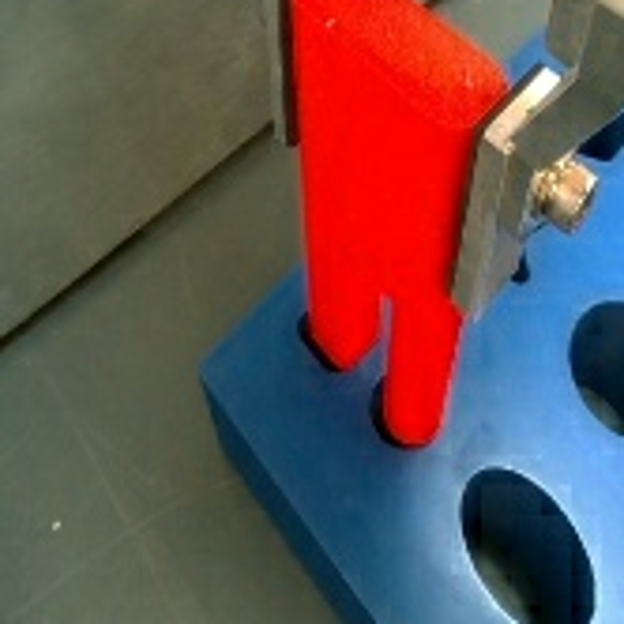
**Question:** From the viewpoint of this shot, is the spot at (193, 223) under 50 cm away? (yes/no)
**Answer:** Yes.

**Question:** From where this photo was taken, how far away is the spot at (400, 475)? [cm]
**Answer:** About 18.7 cm.

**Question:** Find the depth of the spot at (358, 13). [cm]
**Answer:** About 12.4 cm.

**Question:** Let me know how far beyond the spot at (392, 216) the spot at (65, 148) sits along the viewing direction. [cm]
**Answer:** About 13.7 cm.

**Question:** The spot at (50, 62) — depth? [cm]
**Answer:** About 26.3 cm.

